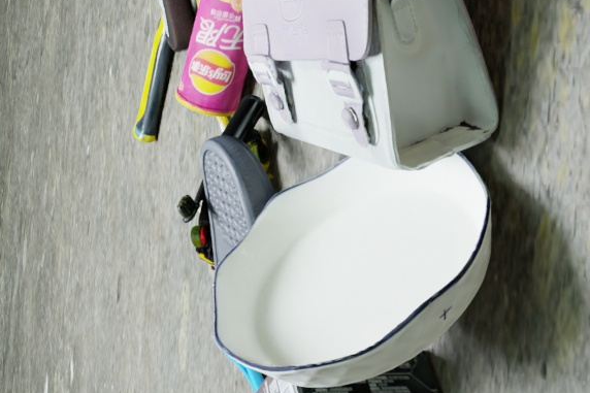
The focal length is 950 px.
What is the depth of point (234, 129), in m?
0.864
